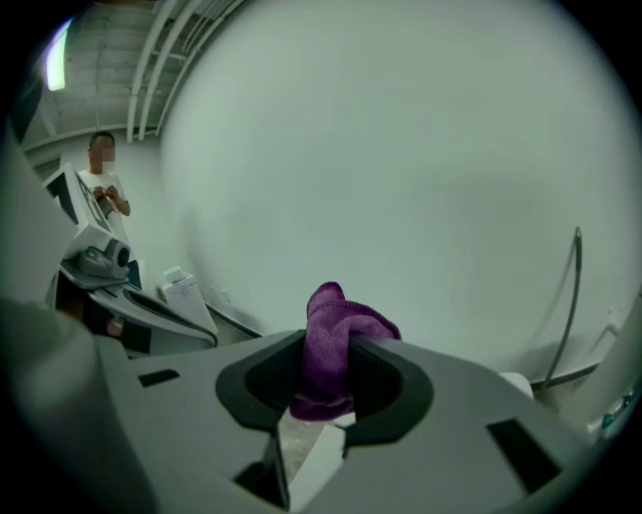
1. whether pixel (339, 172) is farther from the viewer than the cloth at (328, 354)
yes
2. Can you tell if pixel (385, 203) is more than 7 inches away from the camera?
yes
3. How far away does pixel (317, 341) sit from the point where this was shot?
roughly 0.097 meters
